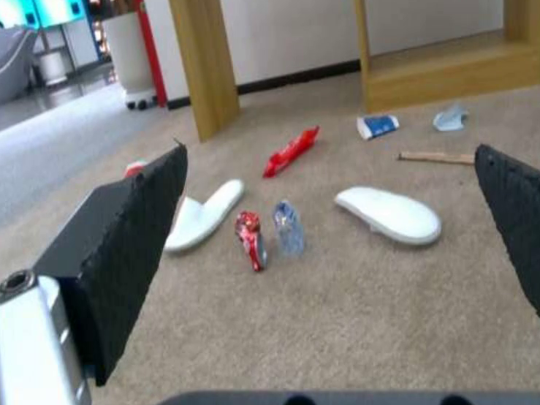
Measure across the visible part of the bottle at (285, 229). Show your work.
Physical size: about 5.8 cm
Edge pixels: (275, 231), (302, 226)
Size in pixels = sqrt((302 - 275)^2 + (231 - 226)^2) = 27 px
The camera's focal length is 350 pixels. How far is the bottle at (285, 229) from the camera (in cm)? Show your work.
Distance from the camera = focal length * physical size / size in pixels = 350 * 5.8 / 27 = 75.2 cm
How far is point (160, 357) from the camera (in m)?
0.562
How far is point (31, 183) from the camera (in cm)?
155.9
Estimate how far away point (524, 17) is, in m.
1.211
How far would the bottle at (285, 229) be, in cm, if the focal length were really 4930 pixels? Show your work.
Distance from the camera = focal length * physical size / size in pixels = 4930 * 5.8 / 27 = 1059.0 cm
